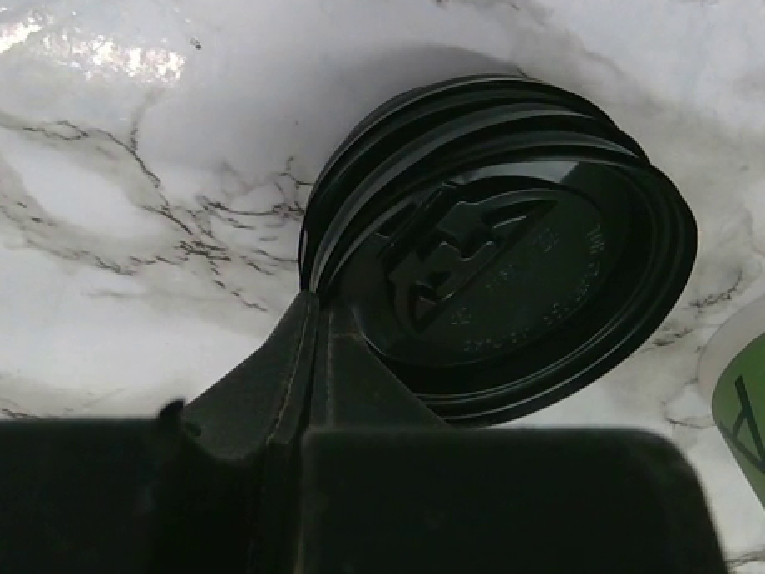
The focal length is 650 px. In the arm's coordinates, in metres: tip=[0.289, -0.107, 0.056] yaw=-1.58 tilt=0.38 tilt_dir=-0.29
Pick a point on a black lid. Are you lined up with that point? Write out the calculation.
Black lid: at (503, 242)
Where the gripper would land: (311, 216)
Error right in the image ≈ 0.044 m
Error up in the image ≈ 0.009 m (measured parallel to the ground, though from here the point appears below the landing spot)
Image right, in the arm's axes = (cos(yaw), sin(yaw)) = (cos(-1.58), sin(-1.58)) = (-0.009, -1.000)
Image up, in the arm's axes = (-sin(yaw), cos(yaw)) = (1.000, -0.009)
Move = error right * image right + error up * image up = 0.044 * (-0.009, -1.000) + 0.009 * (1.000, -0.009) = (0.009, -0.044) m
Target = tip + move = (0.289, -0.107) + (0.009, -0.044) = (0.298, -0.151) m
Length of the move = sqrt(0.009^2 + (-0.044)^2) = 0.045 m
Lined up (within 0.02 m)? 0.045 >= 0.02, so no
